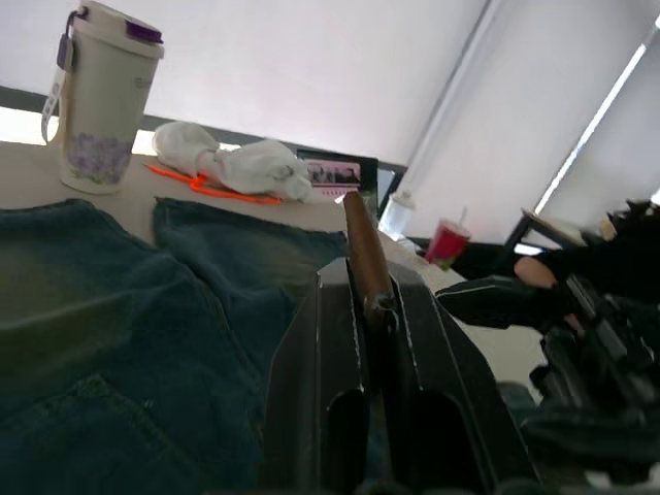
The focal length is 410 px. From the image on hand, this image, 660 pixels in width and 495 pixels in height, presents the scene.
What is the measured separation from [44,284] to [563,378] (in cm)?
34.8

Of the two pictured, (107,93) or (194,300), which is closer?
(194,300)

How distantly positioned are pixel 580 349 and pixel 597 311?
2.1 centimetres

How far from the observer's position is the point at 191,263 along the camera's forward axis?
0.38 m

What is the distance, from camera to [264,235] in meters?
0.53

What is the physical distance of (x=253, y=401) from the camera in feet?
0.91

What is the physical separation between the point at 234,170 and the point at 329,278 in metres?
0.58

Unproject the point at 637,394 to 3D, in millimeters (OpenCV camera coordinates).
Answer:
(127, 60, 165)

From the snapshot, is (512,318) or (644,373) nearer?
(644,373)

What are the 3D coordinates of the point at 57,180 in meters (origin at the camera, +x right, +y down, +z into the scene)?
(-0.301, -0.074, 0.444)

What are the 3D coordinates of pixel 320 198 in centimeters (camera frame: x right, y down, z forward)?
(-1.9, -9.5, 78.3)

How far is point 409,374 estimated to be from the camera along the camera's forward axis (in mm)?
60

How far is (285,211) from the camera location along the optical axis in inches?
25.45

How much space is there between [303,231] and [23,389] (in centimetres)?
39.6

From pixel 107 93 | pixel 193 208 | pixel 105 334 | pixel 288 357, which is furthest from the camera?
pixel 193 208

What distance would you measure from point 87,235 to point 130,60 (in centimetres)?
18.2

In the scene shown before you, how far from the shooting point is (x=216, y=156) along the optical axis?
0.61m

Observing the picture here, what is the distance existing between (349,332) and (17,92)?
723mm

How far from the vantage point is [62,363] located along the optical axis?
250mm

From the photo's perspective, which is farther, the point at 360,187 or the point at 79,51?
the point at 360,187

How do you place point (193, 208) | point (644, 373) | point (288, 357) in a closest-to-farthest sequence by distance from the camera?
1. point (288, 357)
2. point (644, 373)
3. point (193, 208)

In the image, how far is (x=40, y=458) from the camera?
0.20m

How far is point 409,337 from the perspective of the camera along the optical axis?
2.55 inches
